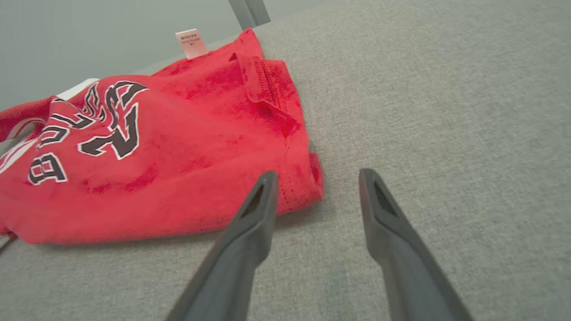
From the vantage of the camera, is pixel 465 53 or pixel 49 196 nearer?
pixel 465 53

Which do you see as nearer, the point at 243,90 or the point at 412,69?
the point at 412,69

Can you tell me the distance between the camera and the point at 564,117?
14.3 cm

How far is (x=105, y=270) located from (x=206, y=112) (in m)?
0.131

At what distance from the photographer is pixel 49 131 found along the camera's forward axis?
288 millimetres

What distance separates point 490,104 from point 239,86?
0.607 feet

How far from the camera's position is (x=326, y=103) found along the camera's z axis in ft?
0.714

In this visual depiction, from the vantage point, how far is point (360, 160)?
174 mm

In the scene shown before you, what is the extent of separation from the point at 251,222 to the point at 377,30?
24.8 centimetres

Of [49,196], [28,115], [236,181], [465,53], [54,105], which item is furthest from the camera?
[28,115]

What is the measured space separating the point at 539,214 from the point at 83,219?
0.279 metres

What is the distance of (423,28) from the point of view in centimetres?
24.4

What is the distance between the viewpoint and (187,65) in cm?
34.9

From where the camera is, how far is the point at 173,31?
71.6cm

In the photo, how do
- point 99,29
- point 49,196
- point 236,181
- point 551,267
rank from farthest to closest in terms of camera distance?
1. point 99,29
2. point 49,196
3. point 236,181
4. point 551,267

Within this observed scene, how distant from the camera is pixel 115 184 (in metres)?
0.230

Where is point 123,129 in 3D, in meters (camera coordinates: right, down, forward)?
(-0.138, -0.027, 0.258)

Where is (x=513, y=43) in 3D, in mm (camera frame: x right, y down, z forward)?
(168, -86, 193)

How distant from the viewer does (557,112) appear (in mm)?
147

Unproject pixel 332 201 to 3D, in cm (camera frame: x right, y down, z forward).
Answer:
(2.8, 2.4, 16.4)

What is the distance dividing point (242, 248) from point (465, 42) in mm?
233

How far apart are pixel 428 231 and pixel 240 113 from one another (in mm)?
158
